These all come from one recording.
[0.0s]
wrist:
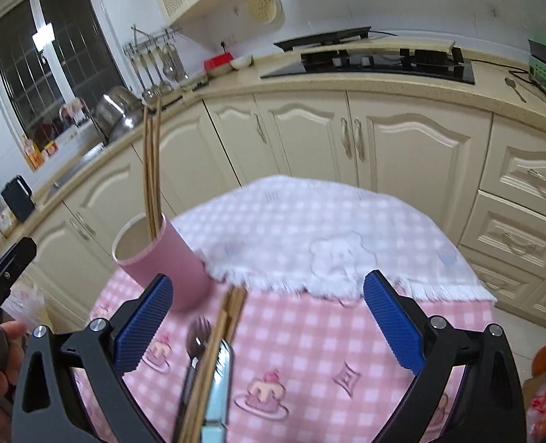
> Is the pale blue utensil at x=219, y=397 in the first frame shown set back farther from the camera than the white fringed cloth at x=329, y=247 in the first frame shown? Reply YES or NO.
NO.
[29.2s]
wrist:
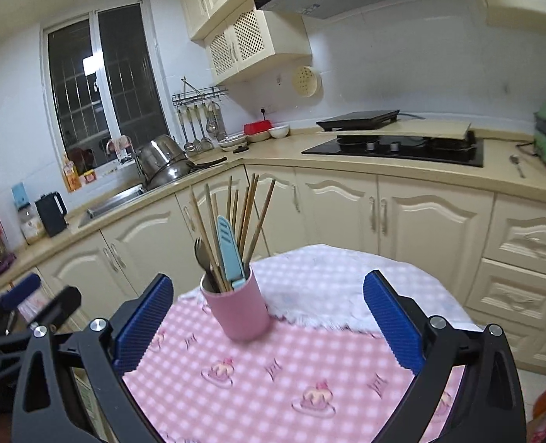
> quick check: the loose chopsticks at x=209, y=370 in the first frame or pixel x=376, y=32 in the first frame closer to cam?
The loose chopsticks at x=209, y=370 in the first frame.
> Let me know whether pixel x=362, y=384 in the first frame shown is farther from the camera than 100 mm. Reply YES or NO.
YES.
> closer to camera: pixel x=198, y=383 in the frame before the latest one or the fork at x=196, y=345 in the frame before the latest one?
Pixel x=198, y=383 in the frame before the latest one.
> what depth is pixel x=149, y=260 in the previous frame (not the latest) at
219 mm.
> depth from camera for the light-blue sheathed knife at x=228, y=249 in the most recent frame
351 mm.
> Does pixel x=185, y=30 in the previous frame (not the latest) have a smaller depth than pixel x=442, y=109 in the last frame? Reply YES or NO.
NO.
